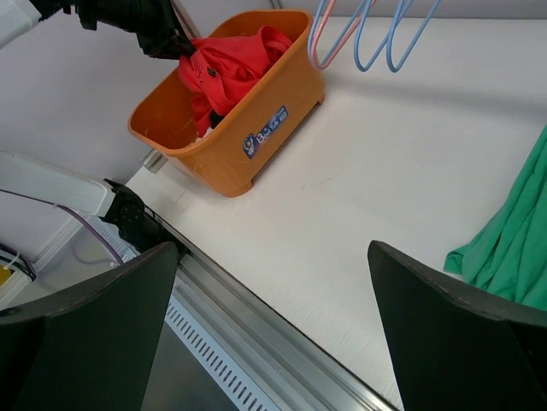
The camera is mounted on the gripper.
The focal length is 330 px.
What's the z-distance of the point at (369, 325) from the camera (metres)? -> I'd estimate 0.439 metres.
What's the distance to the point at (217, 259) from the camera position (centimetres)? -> It's 60.3 centimetres away.
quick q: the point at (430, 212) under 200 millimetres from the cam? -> Nope.
